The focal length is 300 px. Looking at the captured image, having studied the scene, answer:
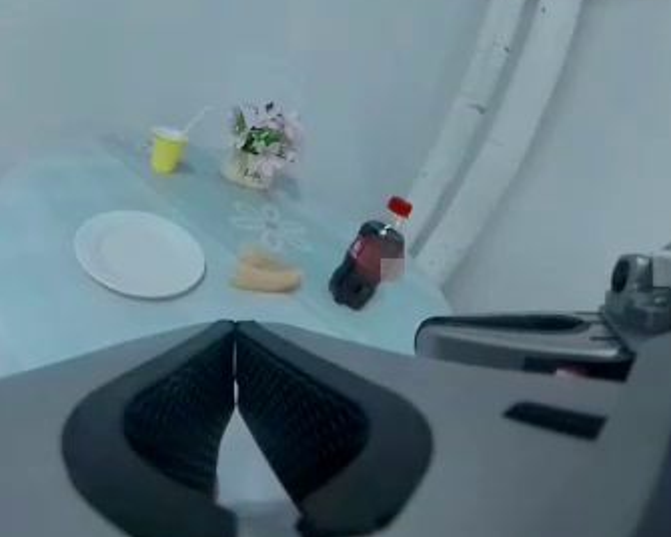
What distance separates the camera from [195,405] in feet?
0.276

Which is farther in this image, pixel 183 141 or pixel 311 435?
pixel 183 141

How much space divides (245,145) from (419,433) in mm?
575

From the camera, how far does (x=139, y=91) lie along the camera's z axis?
2.361 feet

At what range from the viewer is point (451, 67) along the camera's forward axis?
954 mm

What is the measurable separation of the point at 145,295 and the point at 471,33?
126.9 cm

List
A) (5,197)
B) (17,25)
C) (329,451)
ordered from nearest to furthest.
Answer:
(329,451)
(5,197)
(17,25)

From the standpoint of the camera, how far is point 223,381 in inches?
4.07

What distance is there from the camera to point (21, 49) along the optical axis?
1.570 ft

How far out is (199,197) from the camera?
1.580 feet

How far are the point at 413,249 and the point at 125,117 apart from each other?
0.984 m

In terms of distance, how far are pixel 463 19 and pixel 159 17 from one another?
3.485 ft

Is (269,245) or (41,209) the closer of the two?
(41,209)

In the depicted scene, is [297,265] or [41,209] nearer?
[41,209]

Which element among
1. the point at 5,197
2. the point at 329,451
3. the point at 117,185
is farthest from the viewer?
the point at 117,185

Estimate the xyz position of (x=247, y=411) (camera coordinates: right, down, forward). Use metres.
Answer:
(-0.029, 0.054, 0.109)

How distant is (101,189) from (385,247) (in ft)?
1.353

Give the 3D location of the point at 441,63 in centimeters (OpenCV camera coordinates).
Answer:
(42.0, -67.2, 93.7)

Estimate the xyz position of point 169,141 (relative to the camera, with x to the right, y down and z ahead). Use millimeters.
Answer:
(-287, -219, 444)

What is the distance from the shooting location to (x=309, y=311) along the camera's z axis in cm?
39.5

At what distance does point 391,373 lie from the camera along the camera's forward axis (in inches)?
3.23

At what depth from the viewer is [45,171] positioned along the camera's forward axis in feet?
0.948

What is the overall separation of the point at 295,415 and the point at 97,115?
114.1 centimetres
